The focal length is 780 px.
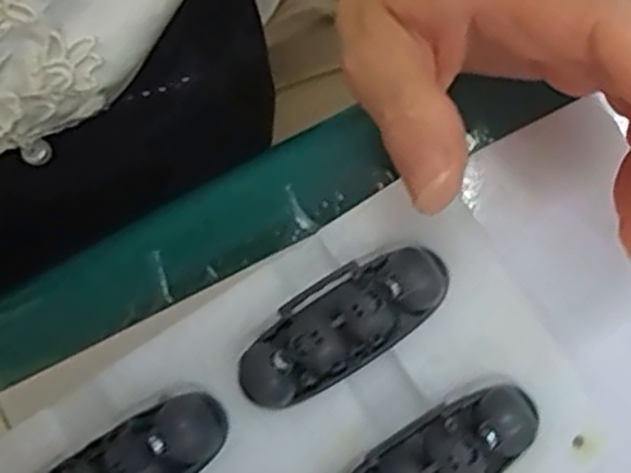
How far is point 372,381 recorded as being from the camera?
0.730 feet

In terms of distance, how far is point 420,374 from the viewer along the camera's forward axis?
22.1cm

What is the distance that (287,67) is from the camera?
0.398m

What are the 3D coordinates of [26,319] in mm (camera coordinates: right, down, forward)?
(-89, 26, 265)

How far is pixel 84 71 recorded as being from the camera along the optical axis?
27.1 cm

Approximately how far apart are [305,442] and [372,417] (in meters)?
0.020

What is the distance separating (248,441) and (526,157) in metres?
0.120

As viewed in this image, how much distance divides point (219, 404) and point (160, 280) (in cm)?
5.0

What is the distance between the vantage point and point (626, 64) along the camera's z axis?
0.154 meters

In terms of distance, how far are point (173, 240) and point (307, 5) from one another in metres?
0.195

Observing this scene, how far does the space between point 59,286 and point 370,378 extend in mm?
107

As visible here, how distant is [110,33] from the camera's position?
27.0 cm

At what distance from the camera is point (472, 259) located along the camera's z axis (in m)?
0.222

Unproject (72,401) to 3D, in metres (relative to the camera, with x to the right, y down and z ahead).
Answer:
(-0.067, 0.047, 0.236)

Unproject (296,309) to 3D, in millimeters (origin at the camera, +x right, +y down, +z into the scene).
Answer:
(-4, 20, 223)

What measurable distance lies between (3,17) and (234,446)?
0.477 ft

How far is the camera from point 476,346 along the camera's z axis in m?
0.220

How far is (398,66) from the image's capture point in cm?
19.4
